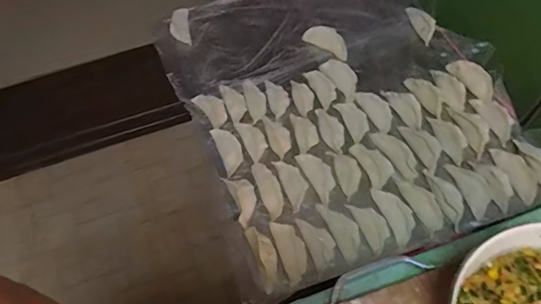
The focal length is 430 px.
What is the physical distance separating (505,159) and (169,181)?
0.79 m

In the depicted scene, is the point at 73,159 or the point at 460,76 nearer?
the point at 460,76

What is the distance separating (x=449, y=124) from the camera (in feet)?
1.92

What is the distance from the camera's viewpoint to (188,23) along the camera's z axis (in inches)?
27.41

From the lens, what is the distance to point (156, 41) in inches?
28.53

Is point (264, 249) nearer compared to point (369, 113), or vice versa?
point (264, 249)

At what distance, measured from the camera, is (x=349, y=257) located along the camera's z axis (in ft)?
1.63

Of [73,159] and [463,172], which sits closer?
[463,172]

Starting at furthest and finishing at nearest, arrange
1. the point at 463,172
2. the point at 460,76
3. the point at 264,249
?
the point at 460,76, the point at 463,172, the point at 264,249

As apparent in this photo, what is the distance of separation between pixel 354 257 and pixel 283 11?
0.42 metres

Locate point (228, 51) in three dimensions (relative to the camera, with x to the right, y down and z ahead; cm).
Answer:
(-6.9, -16.2, 68.8)

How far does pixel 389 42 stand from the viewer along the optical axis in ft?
2.23

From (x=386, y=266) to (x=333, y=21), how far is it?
1.321ft

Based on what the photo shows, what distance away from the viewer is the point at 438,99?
0.59 metres

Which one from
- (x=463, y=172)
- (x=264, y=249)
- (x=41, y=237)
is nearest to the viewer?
(x=264, y=249)

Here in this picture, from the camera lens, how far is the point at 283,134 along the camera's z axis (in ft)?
1.89

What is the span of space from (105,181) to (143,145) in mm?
150

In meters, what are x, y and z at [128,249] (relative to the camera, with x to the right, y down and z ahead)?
(-0.337, 0.229, 0.984)

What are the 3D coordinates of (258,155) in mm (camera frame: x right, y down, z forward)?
(-17, 4, 560)

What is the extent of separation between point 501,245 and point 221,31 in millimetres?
509

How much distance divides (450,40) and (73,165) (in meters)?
0.93

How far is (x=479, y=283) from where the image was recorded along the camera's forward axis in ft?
1.23

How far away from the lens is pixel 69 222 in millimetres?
985
